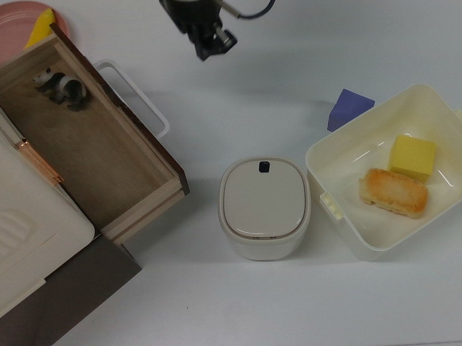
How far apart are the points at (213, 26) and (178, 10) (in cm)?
5.9
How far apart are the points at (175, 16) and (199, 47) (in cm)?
10.1
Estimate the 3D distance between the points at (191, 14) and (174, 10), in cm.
2.2
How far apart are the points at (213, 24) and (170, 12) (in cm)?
5.6
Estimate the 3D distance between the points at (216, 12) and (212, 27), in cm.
2.4
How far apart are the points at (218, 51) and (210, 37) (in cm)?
4.8
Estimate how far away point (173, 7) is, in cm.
62.4
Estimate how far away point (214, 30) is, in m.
0.67
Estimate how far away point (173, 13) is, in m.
0.64
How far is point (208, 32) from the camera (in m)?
0.68
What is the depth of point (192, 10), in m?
0.62
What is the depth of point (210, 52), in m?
0.72
